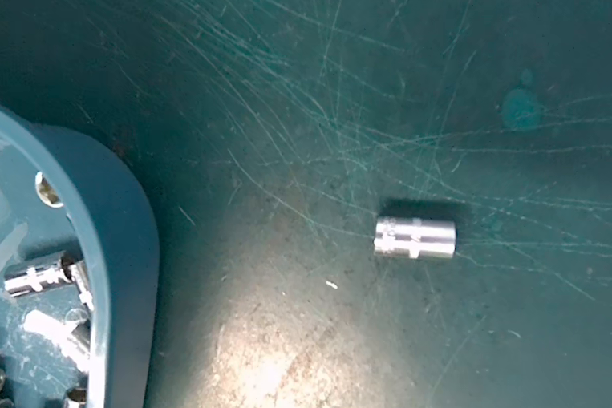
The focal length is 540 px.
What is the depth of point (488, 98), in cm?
17.4
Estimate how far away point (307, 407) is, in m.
0.209
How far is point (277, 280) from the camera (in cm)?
20.0
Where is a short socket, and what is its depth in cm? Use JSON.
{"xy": [415, 237], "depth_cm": 17.7}
